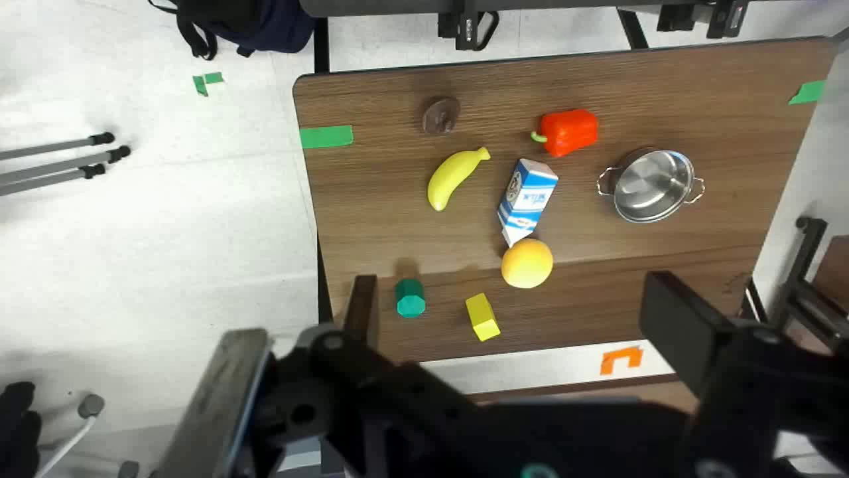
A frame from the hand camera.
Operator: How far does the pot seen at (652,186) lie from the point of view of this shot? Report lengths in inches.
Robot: 25.3 in
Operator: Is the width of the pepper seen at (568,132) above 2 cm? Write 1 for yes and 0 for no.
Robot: 1
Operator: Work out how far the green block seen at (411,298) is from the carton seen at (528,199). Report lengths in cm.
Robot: 20.8 cm
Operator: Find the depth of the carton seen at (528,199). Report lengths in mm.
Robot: 609 mm
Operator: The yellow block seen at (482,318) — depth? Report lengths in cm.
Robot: 70.1 cm
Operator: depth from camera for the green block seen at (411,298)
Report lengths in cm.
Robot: 67.2 cm
